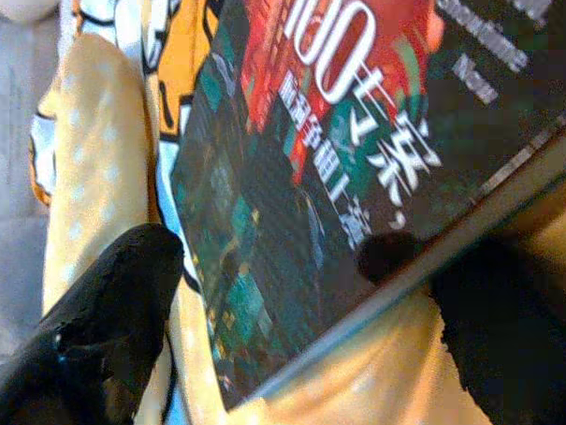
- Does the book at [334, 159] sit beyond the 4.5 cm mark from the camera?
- Yes.
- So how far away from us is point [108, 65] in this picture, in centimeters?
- About 27.0 cm.
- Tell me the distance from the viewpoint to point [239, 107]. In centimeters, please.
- About 13.9 cm.
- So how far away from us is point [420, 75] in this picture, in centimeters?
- About 6.9 cm.
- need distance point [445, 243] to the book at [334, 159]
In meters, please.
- About 0.032 m.
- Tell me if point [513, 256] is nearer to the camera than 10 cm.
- Yes.
